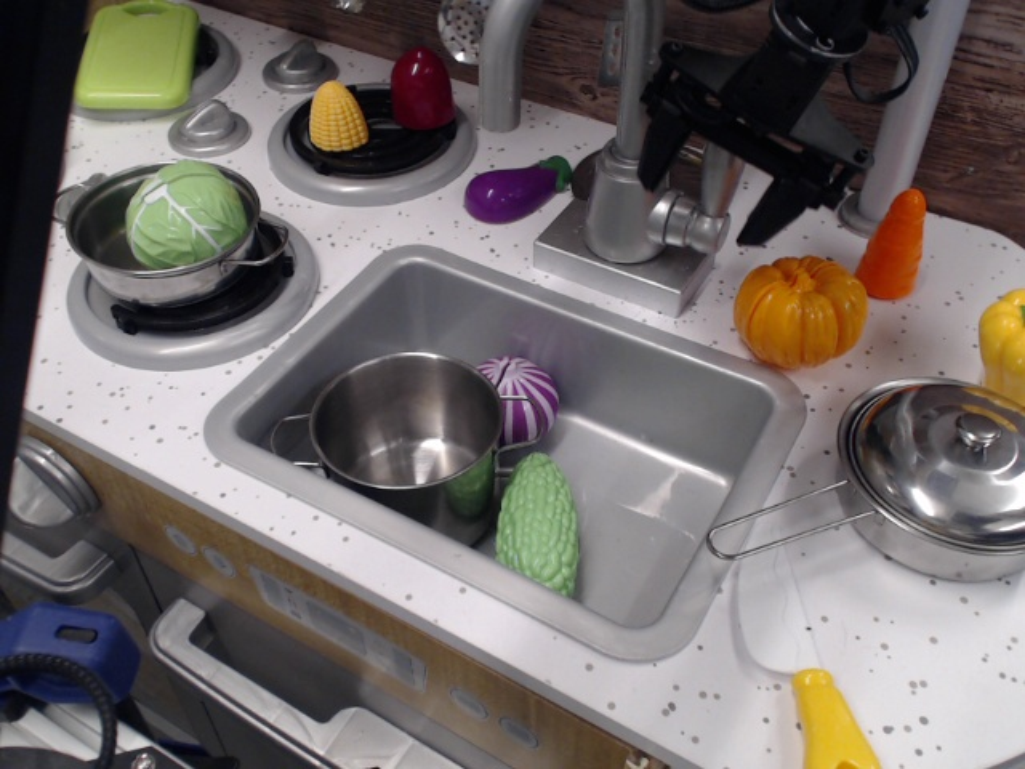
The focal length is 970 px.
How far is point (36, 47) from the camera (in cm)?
12.6
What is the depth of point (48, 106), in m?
0.131
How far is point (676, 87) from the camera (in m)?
0.423
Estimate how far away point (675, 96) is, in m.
0.425
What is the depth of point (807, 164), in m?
0.428
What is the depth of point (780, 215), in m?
0.441
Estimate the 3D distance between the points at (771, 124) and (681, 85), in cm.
4.3
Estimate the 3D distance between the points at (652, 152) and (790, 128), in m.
0.064
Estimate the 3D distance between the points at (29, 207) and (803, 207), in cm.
35.9
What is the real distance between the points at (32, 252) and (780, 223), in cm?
36.4
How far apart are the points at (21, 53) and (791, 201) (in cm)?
36.1
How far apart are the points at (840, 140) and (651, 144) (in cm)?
8.1
